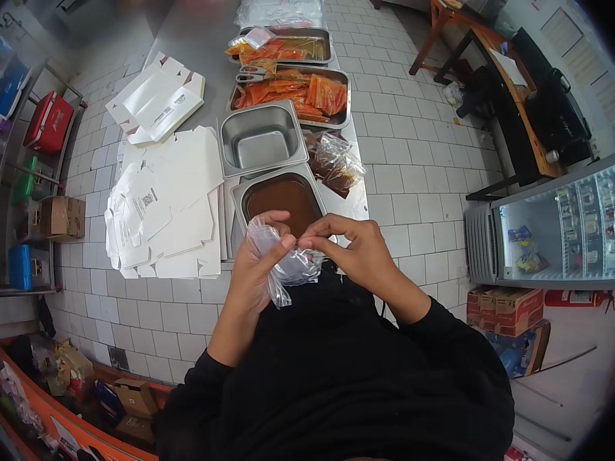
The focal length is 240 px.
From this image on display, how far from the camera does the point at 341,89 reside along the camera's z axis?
0.54 m

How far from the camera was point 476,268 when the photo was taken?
1299mm

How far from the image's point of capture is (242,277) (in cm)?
28.2

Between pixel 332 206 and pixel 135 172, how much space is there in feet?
1.74

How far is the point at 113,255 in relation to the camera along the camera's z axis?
0.47 m

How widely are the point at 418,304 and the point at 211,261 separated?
41.6cm

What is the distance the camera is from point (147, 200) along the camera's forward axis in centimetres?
48.8

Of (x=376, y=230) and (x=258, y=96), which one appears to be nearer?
(x=376, y=230)

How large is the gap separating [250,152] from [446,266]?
4.900 ft

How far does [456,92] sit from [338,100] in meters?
1.82

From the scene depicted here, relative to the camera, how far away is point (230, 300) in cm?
28.8

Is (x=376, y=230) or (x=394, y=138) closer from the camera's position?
(x=376, y=230)

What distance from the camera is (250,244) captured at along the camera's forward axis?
0.945 feet

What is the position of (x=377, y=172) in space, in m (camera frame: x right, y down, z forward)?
(0.459, -0.371, 1.457)

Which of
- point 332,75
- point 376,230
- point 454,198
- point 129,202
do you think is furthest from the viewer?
point 454,198

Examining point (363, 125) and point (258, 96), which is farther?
point (363, 125)

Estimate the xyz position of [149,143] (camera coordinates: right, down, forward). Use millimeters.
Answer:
(-437, -243, 522)

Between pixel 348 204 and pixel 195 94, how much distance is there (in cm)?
51.6

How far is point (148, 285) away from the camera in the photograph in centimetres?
126.1

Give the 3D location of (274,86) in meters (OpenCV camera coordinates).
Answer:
(-0.078, -0.366, 0.517)

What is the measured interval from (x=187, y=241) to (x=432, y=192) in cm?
155.5

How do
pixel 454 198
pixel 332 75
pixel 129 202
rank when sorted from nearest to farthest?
pixel 129 202, pixel 332 75, pixel 454 198

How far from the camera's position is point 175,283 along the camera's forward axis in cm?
128.2
